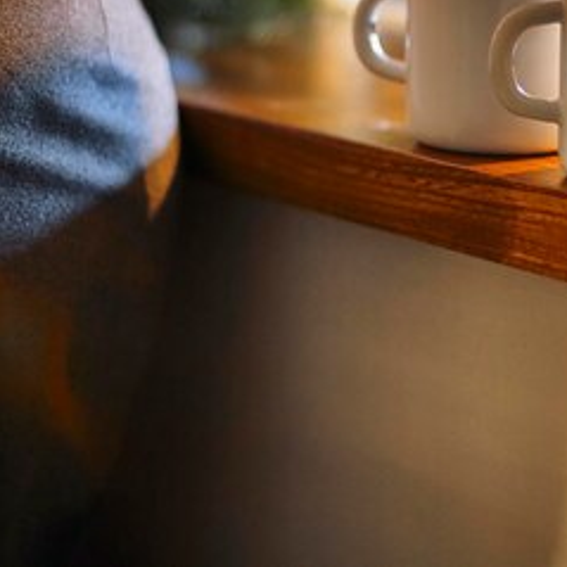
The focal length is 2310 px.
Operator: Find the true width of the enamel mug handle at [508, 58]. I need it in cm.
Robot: 2.9 cm.
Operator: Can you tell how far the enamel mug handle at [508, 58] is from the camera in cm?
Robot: 87.6 cm.
